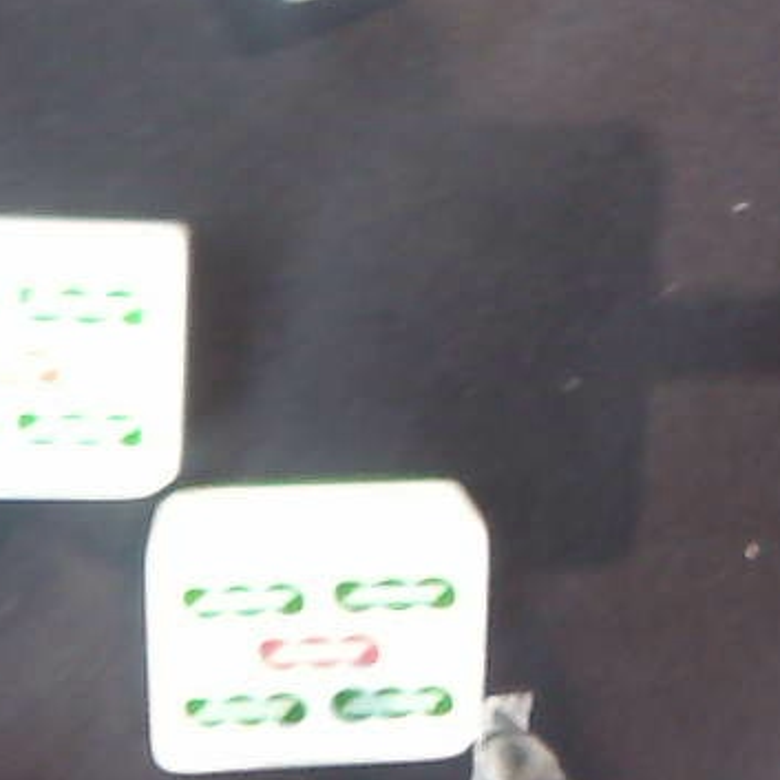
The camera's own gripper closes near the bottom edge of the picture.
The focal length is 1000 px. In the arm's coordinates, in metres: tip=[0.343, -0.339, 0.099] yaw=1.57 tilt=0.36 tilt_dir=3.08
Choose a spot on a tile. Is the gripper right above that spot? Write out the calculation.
Tile: at (317, 626)
Going straight down, the gripper lands at: (225, 594)
Error right in the image ~ 0.012 m
Error up in the image ~ -0.005 m
Image right, in the arm's axes = (cos(yaw), sin(yaw)) = (cos(1.57), sin(1.57)) = (0.001, 1.000)
Image up, in the arm's axes = (-sin(yaw), cos(yaw)) = (-1.000, 0.001)
Move = error right * image right + error up * image up = 0.012 * (0.001, 1.000) + (-0.005) * (-1.000, 0.001) = (0.005, 0.012) m
Goal = tip + move = (0.343, -0.339) + (0.005, 0.012) = (0.348, -0.327) m
Distance to move = sqrt(0.005**2 + 0.012**2) = 0.013 m
Lined up (within 0.02 m)? 0.013 < 0.02, so yes
